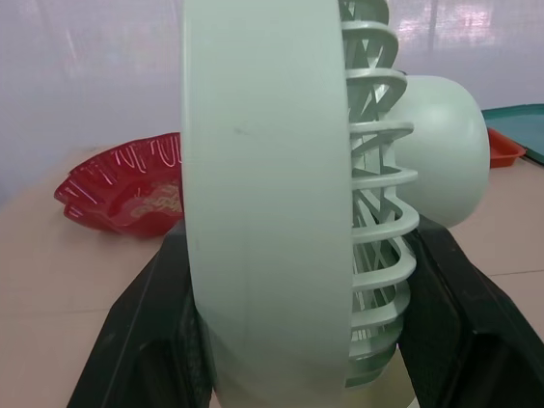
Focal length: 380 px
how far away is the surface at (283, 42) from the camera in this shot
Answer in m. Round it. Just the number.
0.06
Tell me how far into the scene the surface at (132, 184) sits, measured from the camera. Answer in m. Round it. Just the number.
0.50
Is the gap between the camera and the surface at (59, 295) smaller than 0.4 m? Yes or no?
Yes
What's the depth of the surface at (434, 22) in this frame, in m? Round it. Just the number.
0.71
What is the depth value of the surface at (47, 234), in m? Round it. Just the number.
0.42
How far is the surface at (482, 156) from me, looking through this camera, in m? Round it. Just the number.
0.10
